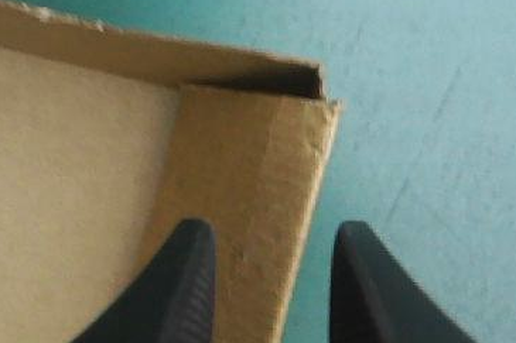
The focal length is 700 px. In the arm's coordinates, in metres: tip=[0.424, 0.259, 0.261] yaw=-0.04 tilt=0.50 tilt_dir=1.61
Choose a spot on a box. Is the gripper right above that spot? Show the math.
Box: at (13, 151)
Where the gripper would land: (281, 220)
Gap right in the image ≈ -0.106 m
Gap up in the image ≈ 0.026 m
Image right, in the arm's axes = (cos(yaw), sin(yaw)) = (cos(-0.04), sin(-0.04)) = (0.999, -0.040)
Image up, in the arm's axes = (-sin(yaw), cos(yaw)) = (0.040, 0.999)
Move = gap right × image right + gap up × image up = -0.106 × (0.999, -0.040) + 0.026 × (0.040, 0.999) = (-0.105, 0.030) m
Target = tip + move = (0.424, 0.259) + (-0.105, 0.030) = (0.319, 0.289) m
Distance to move = √((-0.105)² + 0.030²) = 0.109 m
Lined up (within 0.02 m)? 0.109 ≥ 0.02, so no
